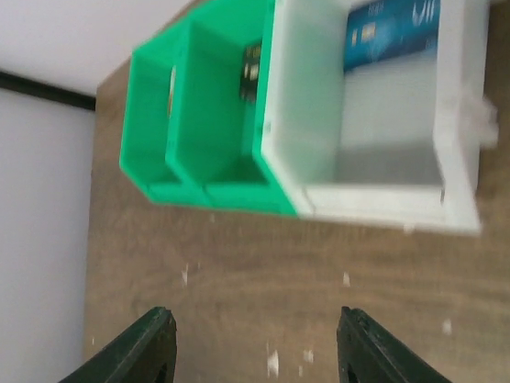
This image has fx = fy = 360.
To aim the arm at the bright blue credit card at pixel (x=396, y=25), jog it 10 centimeters to the right and 8 centimeters up.
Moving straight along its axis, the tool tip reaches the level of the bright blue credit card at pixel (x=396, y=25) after 21 centimeters.
